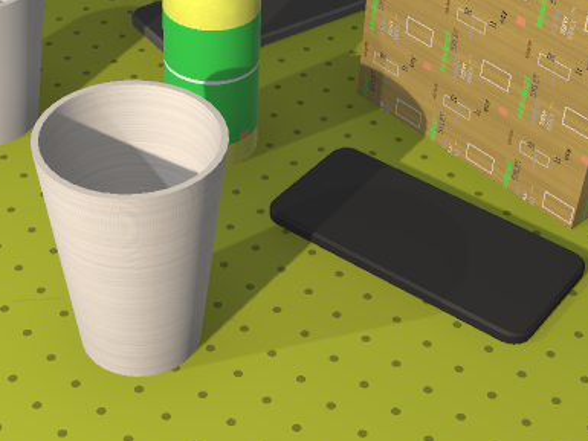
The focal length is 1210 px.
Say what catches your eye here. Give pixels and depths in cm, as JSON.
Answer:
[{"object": "cup", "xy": [133, 238], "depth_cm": 48.2}, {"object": "phone", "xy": [429, 243], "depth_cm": 61.5}]

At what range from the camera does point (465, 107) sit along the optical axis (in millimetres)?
662

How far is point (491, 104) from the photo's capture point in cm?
64.6

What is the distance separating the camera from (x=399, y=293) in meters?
0.598

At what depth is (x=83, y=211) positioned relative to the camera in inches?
18.68

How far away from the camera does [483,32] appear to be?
628 mm

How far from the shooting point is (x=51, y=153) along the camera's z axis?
510mm
